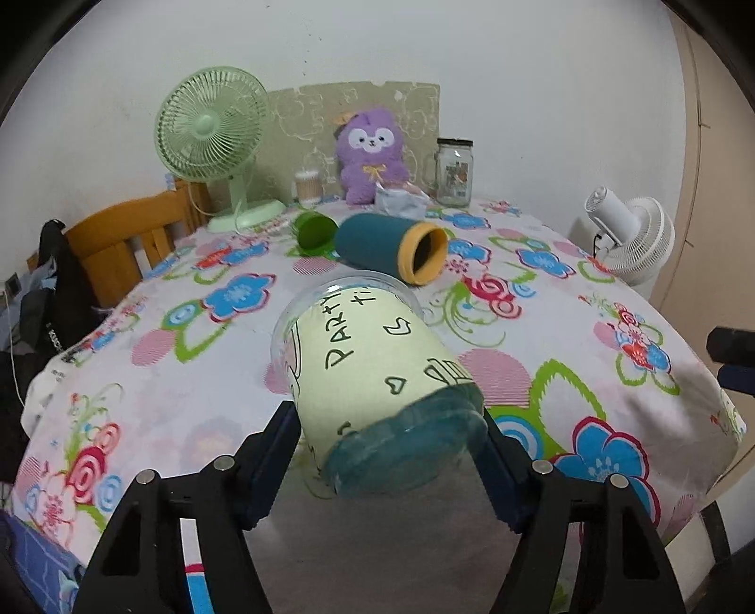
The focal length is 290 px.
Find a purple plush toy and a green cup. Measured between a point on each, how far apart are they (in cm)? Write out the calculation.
Purple plush toy: pixel (368, 146), depth ~ 48.8 cm
Green cup: pixel (313, 229), depth ~ 33.1 cm
Offset across the image ~ 24.5 cm
Depth offset = 48.8 - 33.1 = 15.7 cm
Distance = sqrt(offset across the image**2 + depth offset**2) = sqrt(24.5**2 + 15.7**2) = 29.1 cm
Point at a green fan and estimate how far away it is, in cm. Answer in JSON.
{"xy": [211, 120], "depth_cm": 31.2}
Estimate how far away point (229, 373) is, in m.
0.188
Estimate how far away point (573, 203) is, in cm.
66.4
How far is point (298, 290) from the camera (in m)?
0.278
